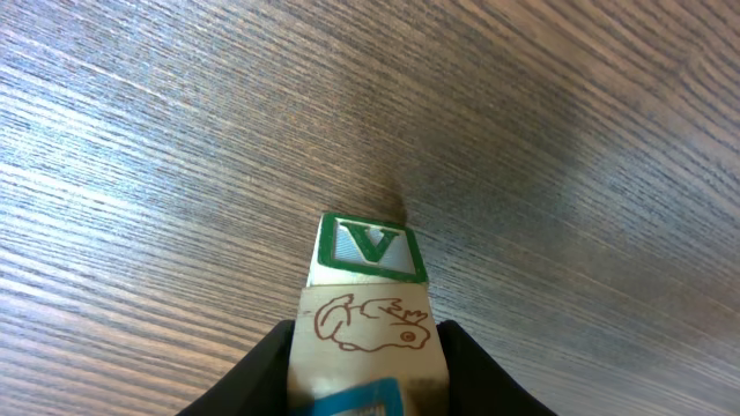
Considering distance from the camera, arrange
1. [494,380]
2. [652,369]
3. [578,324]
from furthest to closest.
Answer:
[652,369] > [578,324] > [494,380]

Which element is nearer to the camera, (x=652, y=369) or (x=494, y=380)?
(x=494, y=380)

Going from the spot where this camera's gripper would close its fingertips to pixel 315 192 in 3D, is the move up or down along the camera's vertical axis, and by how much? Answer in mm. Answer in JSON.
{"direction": "up", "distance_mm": 39}

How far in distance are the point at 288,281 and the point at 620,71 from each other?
123mm

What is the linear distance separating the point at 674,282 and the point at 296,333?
0.519 ft

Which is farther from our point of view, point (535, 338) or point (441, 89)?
point (535, 338)

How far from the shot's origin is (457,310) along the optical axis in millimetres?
146

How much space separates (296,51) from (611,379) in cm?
20.0

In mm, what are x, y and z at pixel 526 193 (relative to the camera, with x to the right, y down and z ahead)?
(52, -5, 125)

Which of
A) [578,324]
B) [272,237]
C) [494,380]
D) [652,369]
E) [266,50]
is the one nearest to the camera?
[494,380]

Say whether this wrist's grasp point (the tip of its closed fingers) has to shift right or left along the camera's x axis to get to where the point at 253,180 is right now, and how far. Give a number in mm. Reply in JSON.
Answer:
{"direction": "left", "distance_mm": 34}

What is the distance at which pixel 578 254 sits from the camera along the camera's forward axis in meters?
0.140

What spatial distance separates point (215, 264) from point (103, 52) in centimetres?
6.7

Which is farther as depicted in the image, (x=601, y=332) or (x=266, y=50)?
(x=601, y=332)

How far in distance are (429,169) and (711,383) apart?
19.8 centimetres

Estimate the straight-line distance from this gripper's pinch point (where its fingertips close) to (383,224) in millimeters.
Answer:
38

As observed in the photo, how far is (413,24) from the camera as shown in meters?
0.097

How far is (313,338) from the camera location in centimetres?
8.0

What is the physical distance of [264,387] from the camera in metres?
0.067

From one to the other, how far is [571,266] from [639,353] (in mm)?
72

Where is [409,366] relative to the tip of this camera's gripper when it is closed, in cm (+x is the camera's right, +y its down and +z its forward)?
(0.9, -0.3, -2.2)

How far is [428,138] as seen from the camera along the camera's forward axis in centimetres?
11.2

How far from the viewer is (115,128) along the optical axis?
10.0 cm

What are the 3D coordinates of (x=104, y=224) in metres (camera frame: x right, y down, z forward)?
(-0.081, 0.005, 0.113)

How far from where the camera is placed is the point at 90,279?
0.121 m

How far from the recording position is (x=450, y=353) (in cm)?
7.8

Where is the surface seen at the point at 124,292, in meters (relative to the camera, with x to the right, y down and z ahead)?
(-0.083, 0.028, 0.125)
